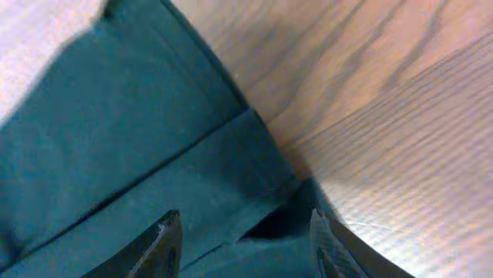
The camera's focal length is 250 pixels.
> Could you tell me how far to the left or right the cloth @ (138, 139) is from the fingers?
Left: 7.4 centimetres
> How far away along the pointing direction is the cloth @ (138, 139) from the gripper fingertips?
~8.4 centimetres
